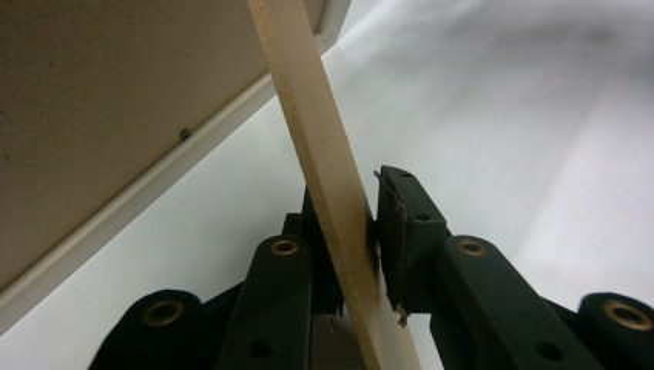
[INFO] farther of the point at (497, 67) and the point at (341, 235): the point at (497, 67)
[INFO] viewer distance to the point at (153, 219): 165 mm
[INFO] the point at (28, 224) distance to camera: 120 mm
